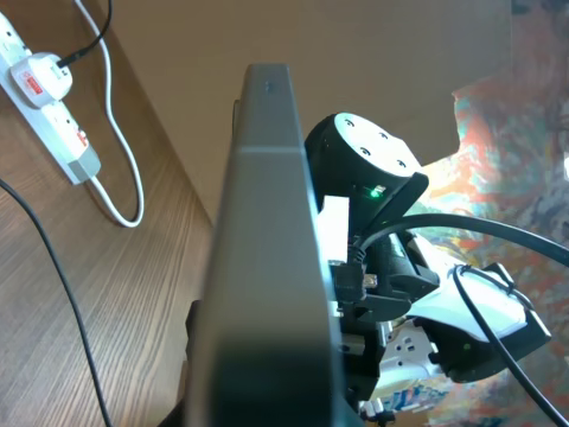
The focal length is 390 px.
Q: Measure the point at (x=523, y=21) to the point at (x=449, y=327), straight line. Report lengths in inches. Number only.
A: 94.7
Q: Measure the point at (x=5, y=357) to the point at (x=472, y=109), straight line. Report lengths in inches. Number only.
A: 103.9
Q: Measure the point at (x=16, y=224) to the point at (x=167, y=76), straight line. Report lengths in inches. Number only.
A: 22.0
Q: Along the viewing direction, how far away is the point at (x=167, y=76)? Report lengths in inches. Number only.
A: 32.2
